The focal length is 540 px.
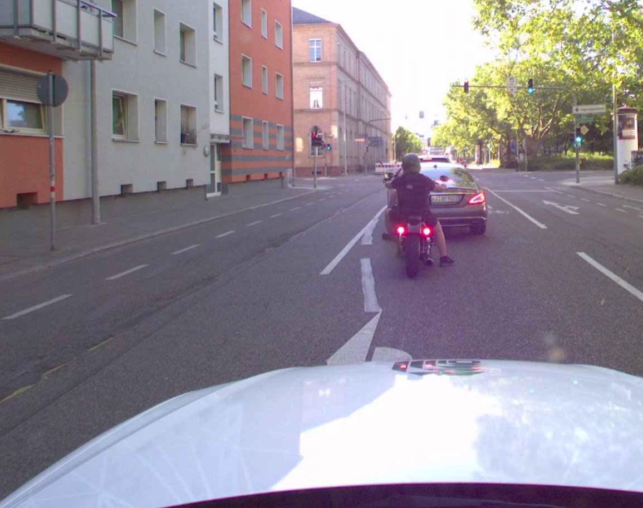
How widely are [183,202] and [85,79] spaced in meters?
6.28

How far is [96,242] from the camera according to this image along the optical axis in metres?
11.9

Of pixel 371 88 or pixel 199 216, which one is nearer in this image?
pixel 199 216

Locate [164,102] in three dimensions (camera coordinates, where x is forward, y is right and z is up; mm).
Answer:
(17798, -4812, 4774)

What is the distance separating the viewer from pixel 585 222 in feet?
38.6

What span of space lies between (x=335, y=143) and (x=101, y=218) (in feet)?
115

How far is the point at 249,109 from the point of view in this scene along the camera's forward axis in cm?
2498

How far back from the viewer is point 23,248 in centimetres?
1122

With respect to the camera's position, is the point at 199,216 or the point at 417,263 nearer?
the point at 417,263

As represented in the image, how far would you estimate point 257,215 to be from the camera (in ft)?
54.7

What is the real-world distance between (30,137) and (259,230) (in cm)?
502

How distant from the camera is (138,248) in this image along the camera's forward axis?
1124 cm

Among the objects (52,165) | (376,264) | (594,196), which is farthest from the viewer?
(594,196)

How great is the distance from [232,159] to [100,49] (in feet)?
35.5

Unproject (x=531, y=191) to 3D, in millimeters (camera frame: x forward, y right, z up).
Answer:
(22510, 9304, 2603)

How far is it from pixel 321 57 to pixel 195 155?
31.2m

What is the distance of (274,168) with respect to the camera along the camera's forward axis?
2873cm

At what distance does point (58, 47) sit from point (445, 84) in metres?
65.7

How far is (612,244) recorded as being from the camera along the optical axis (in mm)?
8523

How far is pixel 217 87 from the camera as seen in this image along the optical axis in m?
22.2

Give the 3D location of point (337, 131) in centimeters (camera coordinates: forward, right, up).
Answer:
(4810, 153, 1081)

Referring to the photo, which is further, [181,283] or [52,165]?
[52,165]

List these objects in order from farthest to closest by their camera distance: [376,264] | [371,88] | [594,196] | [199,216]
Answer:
[371,88] → [594,196] → [199,216] → [376,264]
